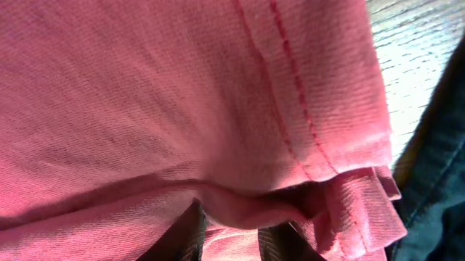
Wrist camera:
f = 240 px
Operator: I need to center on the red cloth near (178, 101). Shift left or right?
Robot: left
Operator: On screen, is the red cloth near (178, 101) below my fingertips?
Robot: no
